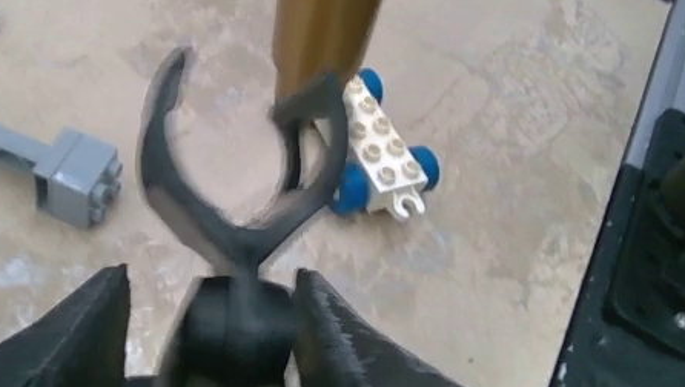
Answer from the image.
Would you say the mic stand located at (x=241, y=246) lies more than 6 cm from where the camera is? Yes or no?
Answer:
yes
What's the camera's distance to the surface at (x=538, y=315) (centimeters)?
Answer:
Looks like 36.9 cm.
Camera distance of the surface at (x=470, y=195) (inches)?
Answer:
The depth is 16.0 in.
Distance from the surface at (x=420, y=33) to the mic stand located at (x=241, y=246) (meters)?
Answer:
The distance is about 0.403 m.
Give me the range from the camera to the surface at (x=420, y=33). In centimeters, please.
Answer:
48.9 cm, roughly.
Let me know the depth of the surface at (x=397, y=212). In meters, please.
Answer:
It's roughly 0.354 m from the lens.
